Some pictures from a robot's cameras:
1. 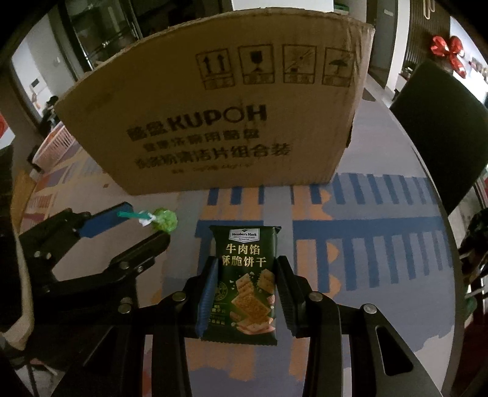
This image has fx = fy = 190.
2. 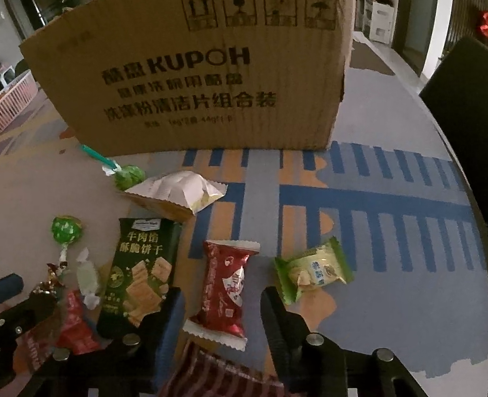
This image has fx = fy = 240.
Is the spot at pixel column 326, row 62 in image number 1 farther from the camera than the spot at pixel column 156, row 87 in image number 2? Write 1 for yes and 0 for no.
0
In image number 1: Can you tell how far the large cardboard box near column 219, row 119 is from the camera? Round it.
0.10 m
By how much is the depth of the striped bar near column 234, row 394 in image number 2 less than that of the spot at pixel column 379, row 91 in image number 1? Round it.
1.44 m
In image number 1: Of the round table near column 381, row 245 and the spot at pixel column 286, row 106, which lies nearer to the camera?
the spot at pixel column 286, row 106
